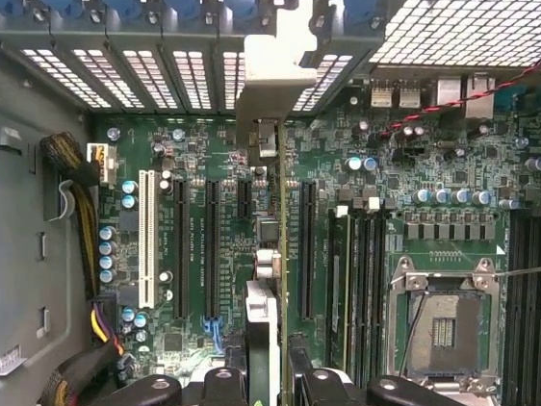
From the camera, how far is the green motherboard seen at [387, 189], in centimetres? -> 24.9 cm
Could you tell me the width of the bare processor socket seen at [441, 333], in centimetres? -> 7.7 cm
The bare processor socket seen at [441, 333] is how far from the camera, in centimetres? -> 25.4 cm
